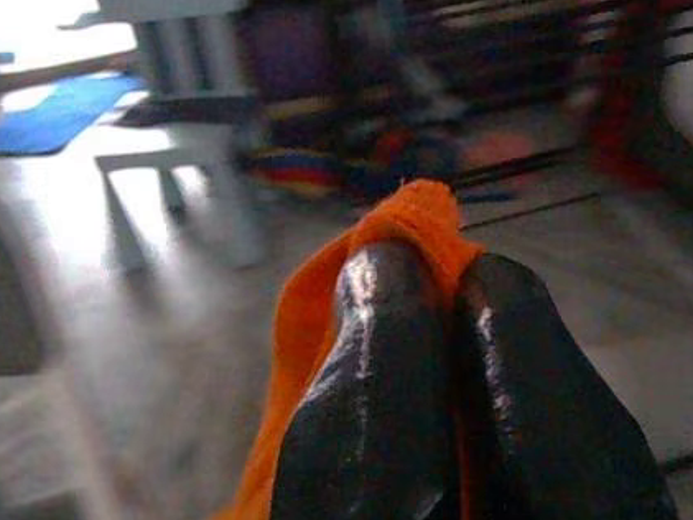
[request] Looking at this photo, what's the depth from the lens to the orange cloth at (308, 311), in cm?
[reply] It's about 12.2 cm away.
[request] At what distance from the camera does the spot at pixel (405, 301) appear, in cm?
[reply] It's about 7.5 cm away.
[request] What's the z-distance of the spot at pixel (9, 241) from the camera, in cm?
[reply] 40.2 cm or so.
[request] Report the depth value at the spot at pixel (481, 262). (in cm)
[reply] That's 8.7 cm.
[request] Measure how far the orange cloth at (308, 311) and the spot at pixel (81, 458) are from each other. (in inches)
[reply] Just about 14.2 in.
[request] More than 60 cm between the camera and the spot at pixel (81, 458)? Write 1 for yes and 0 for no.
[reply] 0
